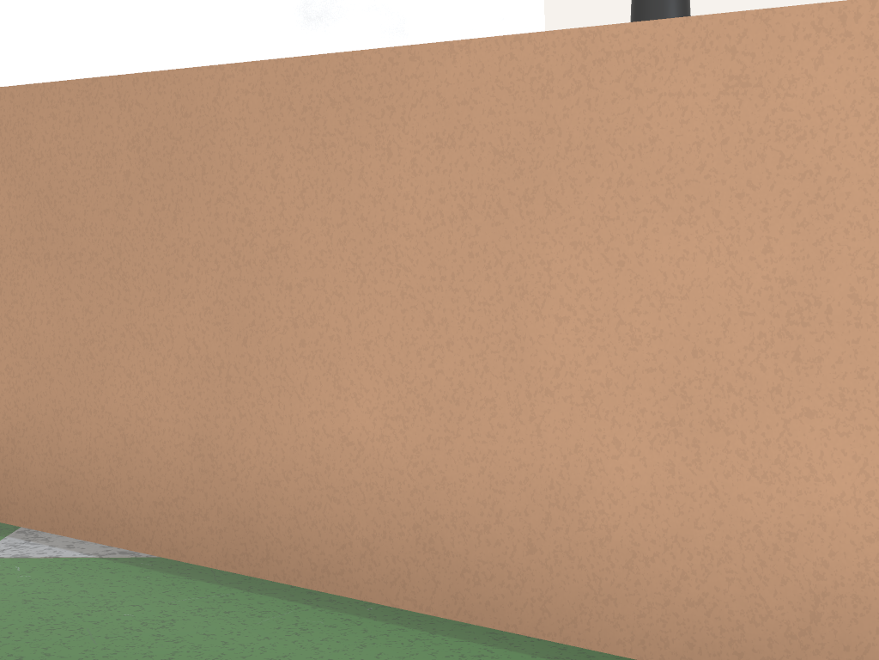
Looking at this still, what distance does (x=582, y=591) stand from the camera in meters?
0.36

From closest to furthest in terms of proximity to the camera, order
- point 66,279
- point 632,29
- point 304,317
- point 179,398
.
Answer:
point 632,29 → point 304,317 → point 179,398 → point 66,279

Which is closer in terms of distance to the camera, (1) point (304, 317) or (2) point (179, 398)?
(1) point (304, 317)

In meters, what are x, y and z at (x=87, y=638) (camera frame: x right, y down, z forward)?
(-0.072, 0.063, 0.381)

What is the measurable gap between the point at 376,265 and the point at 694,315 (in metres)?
0.09

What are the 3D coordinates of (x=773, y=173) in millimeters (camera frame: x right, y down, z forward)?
(58, -27, 327)

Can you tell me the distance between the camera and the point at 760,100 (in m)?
0.33

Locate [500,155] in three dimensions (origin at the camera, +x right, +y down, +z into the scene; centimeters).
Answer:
(1.2, -3.5, 37.4)

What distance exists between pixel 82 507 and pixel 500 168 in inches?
6.93

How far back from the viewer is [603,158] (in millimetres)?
355

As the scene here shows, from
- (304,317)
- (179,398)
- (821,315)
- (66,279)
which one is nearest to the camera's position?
(821,315)

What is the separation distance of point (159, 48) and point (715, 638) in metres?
0.89

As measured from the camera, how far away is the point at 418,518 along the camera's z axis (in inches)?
15.67

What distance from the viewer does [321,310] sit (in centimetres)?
41.7

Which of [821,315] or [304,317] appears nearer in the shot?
[821,315]

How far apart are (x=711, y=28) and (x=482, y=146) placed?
6.1cm

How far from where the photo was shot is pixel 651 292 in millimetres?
349

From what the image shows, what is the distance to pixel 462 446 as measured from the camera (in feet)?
1.27

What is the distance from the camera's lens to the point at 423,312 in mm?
393

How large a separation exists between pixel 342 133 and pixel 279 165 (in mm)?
23

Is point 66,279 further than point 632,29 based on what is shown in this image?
Yes

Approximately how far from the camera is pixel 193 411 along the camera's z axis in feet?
1.49
